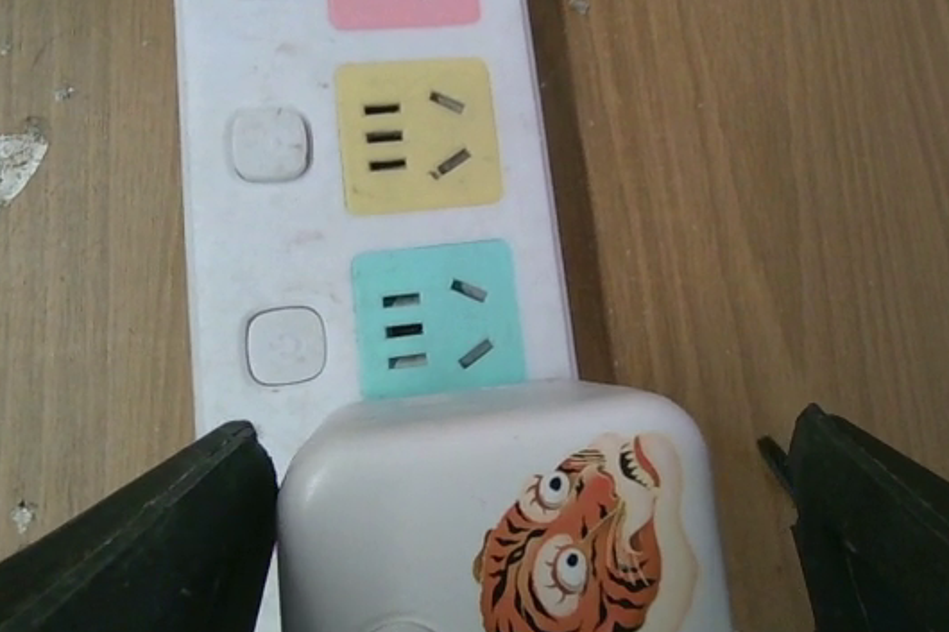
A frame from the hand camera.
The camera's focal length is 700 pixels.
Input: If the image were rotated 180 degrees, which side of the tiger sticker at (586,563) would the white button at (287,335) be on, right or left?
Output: right
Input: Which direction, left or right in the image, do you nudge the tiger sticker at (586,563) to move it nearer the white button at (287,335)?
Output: left
